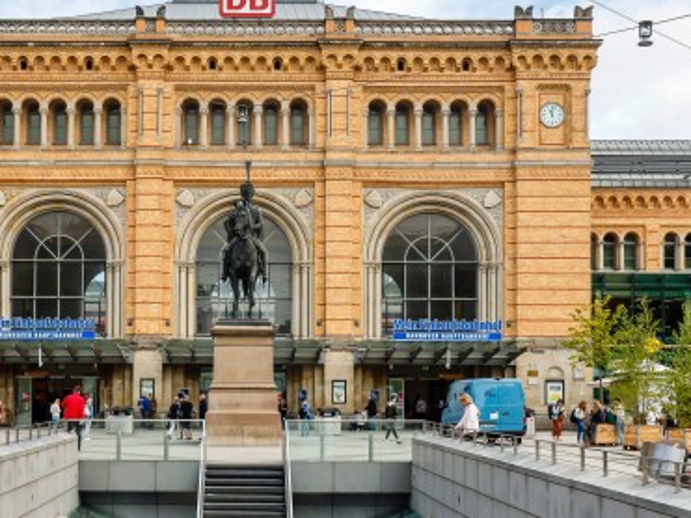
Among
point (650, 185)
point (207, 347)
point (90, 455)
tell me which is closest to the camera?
point (90, 455)

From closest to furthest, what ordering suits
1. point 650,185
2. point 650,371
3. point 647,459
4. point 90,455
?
point 647,459 → point 90,455 → point 650,371 → point 650,185

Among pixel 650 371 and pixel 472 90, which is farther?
pixel 472 90

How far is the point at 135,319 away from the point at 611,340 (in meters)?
18.4

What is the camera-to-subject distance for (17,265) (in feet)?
159

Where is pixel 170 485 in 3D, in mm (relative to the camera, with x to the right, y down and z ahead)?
(-4350, 5628, 29277)

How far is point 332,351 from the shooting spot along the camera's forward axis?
4810 centimetres

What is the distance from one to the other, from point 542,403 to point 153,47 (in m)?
21.2

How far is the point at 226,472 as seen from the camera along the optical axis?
28.4 meters

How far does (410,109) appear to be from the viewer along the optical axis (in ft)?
165

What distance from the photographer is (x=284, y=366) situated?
48.9 metres

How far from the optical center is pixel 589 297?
50004mm

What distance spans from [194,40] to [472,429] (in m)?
27.9

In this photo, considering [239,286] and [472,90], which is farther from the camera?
[472,90]

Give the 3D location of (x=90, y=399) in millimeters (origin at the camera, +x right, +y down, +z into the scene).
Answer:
(-10407, 5728, 47940)

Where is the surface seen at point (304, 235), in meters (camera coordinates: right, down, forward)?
(-1.70, -0.94, 48.98)

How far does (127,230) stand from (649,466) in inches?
1425

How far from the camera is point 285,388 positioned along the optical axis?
4891cm

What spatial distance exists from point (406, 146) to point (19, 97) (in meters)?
16.0

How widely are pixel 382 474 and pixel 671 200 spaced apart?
1259 inches

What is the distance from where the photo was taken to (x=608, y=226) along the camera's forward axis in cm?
5732

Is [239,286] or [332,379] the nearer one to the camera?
[239,286]

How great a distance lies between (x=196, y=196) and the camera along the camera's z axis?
1924 inches
